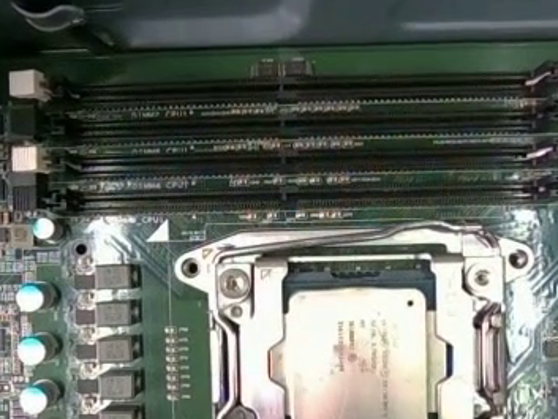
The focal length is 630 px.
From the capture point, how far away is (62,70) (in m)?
0.184

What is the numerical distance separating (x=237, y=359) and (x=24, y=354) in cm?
6.0

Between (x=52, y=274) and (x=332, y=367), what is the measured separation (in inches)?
3.36

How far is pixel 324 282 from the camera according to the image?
17.6 cm

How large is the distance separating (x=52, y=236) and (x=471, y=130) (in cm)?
12.3

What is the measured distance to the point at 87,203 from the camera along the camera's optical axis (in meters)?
0.181

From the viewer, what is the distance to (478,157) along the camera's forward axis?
0.183 meters

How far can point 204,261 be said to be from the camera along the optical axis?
17.9cm

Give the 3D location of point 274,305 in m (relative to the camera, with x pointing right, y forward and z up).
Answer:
(-0.001, 0.173, -0.027)

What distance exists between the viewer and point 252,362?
17.2cm

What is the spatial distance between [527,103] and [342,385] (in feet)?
0.312

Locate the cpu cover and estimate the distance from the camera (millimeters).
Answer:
(250, 397), 171 millimeters

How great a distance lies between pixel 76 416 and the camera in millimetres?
176

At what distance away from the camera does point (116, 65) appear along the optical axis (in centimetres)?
18.5

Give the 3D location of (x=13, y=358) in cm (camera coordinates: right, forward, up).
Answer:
(-7.8, 17.7, -4.3)
